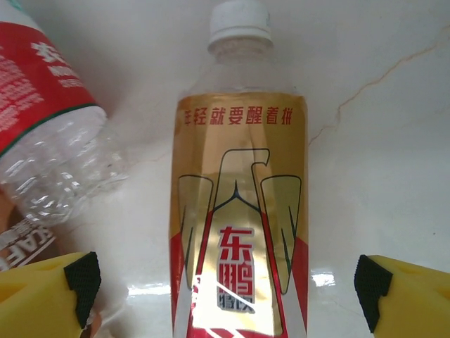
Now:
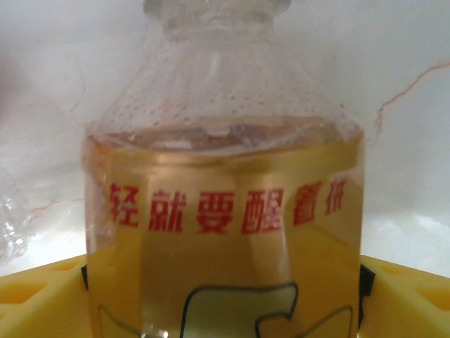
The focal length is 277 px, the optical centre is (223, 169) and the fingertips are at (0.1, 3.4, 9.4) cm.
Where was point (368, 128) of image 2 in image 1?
[332, 119]
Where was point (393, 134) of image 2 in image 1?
[348, 124]
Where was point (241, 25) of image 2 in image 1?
[250, 53]
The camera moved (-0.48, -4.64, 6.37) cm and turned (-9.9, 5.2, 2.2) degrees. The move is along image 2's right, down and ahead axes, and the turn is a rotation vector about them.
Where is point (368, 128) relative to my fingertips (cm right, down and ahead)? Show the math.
In image 1: (332, 119)
Lens distortion: small
With the camera's turn undone = (332, 119) rotated by (9.9, -5.2, -2.2) degrees = (305, 66)
Shift in x = 305 - 368 = -63 px
Pixels from centre = 305 - 223 = 82 px
Depth = (focal length · move right - pixels from centre · move ahead) / shift = (277 · (-0.48) - 82 · 6.37) / (-63) = (-132.96 - 522.34) / (-63) = -655.3 / (-63) = 10.4 cm
Right of the camera = (x - centre x) · depth / focal length = (368 - 223) · 10.4 / 277 = 5.4 cm
Down from the camera = (y - centre y) · depth / focal length = (128 - 169) · 10.4 / 277 = -1.5 cm
Offset = (right, down, depth) - fingertips = (5.4, -1.5, 10.4) - (0.1, 3.4, 9.4) = (5.3, -4.9, 1.0) cm
Would closing now pinch that exact spot? no
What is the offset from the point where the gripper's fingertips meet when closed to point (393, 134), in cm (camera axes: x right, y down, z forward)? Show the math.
In image 1: (348, 124)
Lens distortion: small
With the camera's turn undone = (348, 124) rotated by (9.9, -5.2, -2.2) degrees = (321, 71)
Shift in x = 321 - 393 = -72 px
Pixels from centre = 321 - 223 = 98 px
Depth = (focal length · move right - pixels from centre · move ahead) / shift = (277 · (-0.48) - 98 · 6.37) / (-72) = (-132.96 - 624.26) / (-72) = -757.22 / (-72) = 10.5 cm
Right of the camera = (x - centre x) · depth / focal length = (393 - 223) · 10.5 / 277 = 6.4 cm
Down from the camera = (y - centre y) · depth / focal length = (134 - 169) · 10.5 / 277 = -1.3 cm
Offset = (right, down, depth) - fingertips = (6.4, -1.3, 10.5) - (0.1, 3.4, 9.4) = (6.3, -4.7, 1.1) cm
Would closing now pinch that exact spot? no
